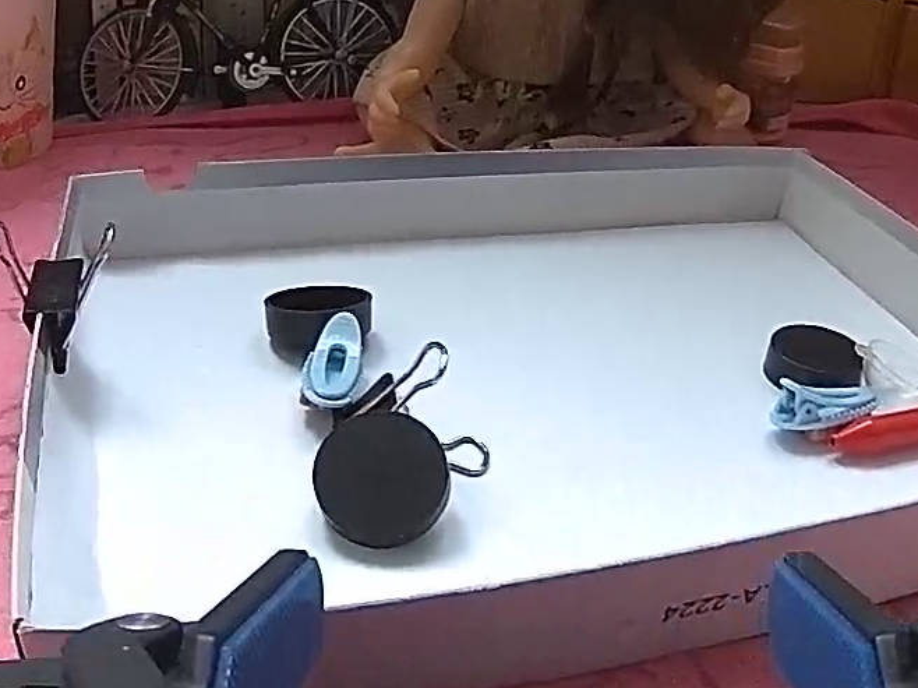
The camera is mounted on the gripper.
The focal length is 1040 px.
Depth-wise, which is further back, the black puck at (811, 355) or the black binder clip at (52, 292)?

The more distant is the black puck.

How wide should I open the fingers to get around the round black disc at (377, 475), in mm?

Around 32 mm across.

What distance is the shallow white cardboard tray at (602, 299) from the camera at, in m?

Approximately 0.365 m.

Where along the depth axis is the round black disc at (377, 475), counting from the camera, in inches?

Around 9.6 in.

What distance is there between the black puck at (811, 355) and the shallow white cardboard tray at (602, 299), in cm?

Looks like 7.8 cm.

